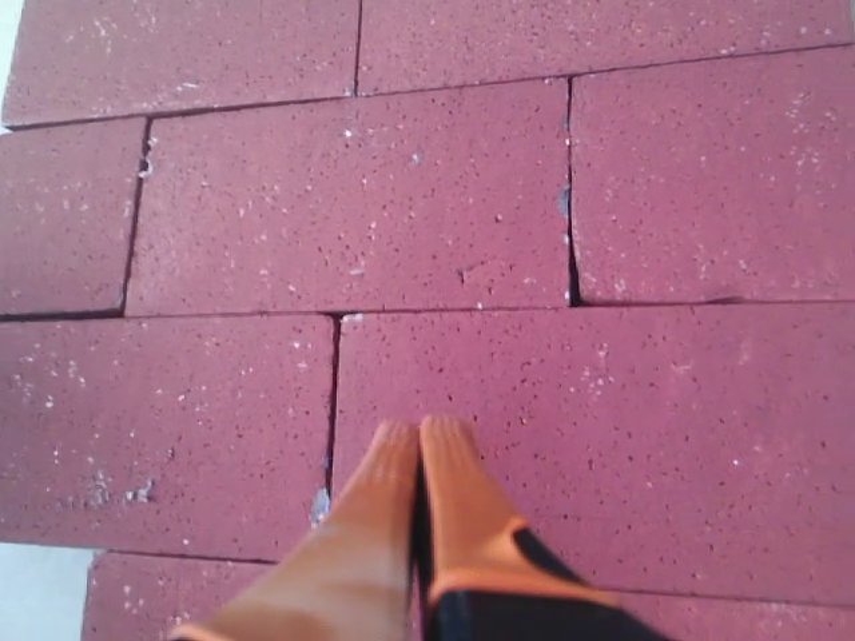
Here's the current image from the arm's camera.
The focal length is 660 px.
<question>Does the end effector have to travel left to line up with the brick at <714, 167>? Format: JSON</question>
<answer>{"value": false}</answer>
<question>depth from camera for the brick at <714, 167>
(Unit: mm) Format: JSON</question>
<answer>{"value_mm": 300}</answer>
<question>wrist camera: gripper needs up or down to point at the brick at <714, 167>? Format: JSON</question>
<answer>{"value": "up"}</answer>
